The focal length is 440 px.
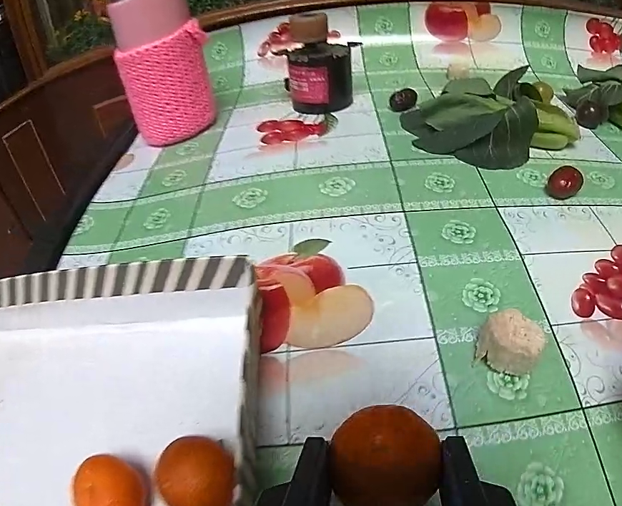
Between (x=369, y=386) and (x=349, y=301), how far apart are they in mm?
49

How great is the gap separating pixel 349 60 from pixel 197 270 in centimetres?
25.9

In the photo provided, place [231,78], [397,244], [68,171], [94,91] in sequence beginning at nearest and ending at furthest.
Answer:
[397,244], [231,78], [94,91], [68,171]

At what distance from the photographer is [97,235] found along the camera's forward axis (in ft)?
0.975

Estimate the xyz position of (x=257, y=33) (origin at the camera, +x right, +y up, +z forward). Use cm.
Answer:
(-7.3, 26.4, 48.4)

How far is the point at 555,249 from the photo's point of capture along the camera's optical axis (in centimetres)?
22.5

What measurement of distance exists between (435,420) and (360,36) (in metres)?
0.450

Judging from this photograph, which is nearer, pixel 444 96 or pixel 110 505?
pixel 110 505

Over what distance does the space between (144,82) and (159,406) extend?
280 mm

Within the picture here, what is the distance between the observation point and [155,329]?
0.211m

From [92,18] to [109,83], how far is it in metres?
0.218

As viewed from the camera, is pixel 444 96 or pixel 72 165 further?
pixel 72 165

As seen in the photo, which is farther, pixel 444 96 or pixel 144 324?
pixel 444 96

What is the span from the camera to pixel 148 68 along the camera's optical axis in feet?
1.094

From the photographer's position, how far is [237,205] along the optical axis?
29.3cm

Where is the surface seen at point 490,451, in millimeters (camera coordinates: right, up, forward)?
(69, -76, 148)

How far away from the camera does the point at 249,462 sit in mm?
138

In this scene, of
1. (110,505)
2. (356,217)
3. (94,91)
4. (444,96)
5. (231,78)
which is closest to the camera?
(110,505)

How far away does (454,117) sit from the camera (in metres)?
0.317

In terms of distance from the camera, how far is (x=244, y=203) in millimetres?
294

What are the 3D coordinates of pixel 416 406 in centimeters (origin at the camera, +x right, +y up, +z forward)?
(4.3, -6.2, 16.9)

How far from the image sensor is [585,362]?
16.9 cm

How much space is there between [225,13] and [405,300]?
1.062 metres
